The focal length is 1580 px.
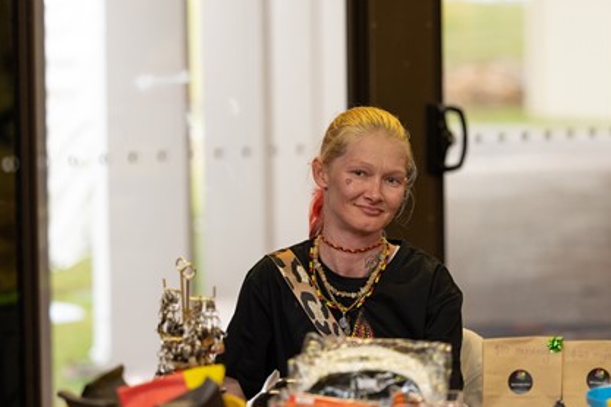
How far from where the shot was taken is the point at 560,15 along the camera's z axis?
780cm

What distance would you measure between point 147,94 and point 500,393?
249 cm

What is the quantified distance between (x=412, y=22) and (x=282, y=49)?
0.43m

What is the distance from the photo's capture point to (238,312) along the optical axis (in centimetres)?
307

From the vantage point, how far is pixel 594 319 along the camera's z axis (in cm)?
771

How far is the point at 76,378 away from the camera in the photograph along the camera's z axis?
4.80 m

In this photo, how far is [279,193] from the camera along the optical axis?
5076 millimetres

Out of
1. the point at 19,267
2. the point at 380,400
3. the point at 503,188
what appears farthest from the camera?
the point at 503,188

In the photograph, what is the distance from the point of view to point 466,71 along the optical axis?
797 cm

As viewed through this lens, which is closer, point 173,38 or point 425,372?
point 425,372

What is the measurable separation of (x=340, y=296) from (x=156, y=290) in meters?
1.97

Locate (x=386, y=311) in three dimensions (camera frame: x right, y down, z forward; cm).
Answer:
(15, 21, 301)

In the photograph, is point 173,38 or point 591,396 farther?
point 173,38

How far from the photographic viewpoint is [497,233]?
726cm

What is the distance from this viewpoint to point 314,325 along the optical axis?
297 cm

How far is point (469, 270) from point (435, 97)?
7.51ft

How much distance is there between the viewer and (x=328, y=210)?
3.05m

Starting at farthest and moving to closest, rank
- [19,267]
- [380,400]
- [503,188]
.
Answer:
[503,188] > [19,267] > [380,400]

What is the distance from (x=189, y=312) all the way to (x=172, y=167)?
234 centimetres

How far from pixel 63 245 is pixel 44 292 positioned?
15 cm

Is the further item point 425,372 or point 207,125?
point 207,125

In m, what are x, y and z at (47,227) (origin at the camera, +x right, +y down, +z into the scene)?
(-0.77, 0.07, 4.72)

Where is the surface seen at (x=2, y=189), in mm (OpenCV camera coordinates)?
(-881, -40, 4615)
